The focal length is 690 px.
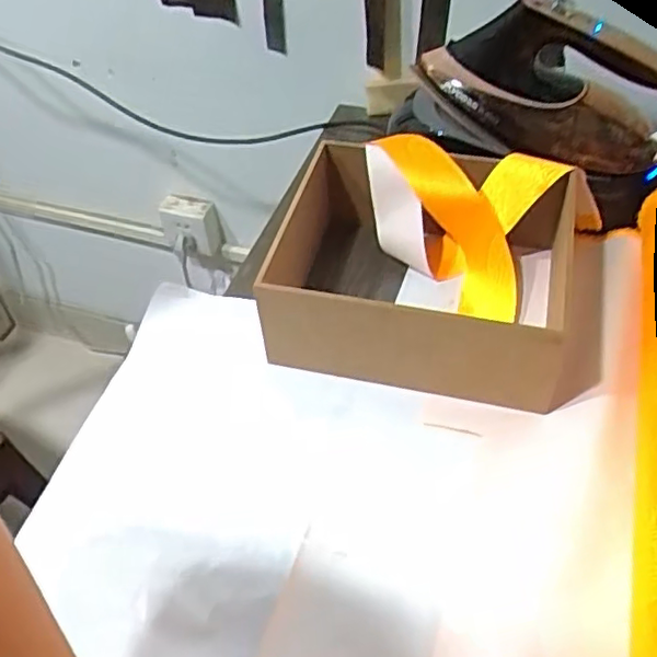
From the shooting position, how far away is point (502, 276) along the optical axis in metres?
0.684

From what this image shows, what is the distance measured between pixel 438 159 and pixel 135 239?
2.225 ft

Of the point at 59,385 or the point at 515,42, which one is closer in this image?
the point at 515,42

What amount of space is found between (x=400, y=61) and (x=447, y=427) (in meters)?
0.507

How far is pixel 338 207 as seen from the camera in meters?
0.723

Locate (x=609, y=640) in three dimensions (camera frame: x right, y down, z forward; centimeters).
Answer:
(18.2, 20.1, 44.6)

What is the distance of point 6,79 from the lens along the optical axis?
0.921m

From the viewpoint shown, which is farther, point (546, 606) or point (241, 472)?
point (241, 472)

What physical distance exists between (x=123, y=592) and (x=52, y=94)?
69.4 cm

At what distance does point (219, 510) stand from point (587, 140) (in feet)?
1.792

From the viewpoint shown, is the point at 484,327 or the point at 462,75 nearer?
the point at 484,327

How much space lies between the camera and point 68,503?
21.20 inches

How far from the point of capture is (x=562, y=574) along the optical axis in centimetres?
48.1

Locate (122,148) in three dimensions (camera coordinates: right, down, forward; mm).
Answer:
(-300, -262, 1003)

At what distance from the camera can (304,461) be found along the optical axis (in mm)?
561

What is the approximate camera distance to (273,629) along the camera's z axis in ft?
1.516

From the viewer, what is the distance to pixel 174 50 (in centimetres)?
97.4

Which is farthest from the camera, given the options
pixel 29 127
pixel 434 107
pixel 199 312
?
pixel 29 127

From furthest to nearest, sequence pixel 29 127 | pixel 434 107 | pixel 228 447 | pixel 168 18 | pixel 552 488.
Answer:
pixel 29 127 → pixel 168 18 → pixel 434 107 → pixel 228 447 → pixel 552 488

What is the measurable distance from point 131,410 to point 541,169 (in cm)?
44.1

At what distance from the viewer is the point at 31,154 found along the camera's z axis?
1.093 meters

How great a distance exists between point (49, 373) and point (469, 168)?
3.734 feet

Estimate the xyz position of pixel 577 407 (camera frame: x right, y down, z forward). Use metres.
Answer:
(0.207, 0.066, 0.573)
